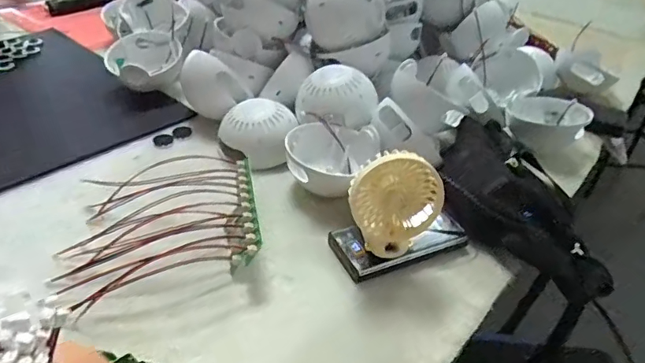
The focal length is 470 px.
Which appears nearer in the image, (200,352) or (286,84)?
(200,352)

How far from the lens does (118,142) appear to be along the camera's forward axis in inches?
26.21

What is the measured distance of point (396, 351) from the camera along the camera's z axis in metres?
0.431

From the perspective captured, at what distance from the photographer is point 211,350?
41.1cm

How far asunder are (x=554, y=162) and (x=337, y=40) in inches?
14.52

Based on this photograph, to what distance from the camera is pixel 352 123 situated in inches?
24.15

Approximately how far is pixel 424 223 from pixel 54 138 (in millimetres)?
516

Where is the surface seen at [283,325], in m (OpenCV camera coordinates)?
(-0.036, 0.134, 0.439)

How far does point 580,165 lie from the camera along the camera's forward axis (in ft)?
2.323

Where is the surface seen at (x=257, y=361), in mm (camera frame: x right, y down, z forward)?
(-55, 154, 405)

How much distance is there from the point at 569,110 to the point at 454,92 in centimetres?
17.1

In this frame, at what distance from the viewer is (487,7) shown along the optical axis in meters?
0.790

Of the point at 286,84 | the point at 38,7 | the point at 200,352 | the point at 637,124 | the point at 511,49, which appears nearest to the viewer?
the point at 200,352

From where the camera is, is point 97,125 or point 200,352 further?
point 97,125

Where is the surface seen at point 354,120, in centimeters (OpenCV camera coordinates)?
(4.1, -7.8, 61.2)

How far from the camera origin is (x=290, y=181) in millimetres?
594

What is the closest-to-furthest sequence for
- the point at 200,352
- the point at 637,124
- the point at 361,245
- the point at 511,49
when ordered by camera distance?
the point at 200,352 < the point at 361,245 < the point at 511,49 < the point at 637,124

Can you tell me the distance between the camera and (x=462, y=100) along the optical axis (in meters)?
0.713

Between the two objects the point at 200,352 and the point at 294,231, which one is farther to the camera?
the point at 294,231

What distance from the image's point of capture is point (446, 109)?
63.6 cm

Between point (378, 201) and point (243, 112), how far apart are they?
26.1cm

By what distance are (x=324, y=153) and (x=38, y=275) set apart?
0.341 meters

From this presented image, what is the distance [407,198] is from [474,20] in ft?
1.432
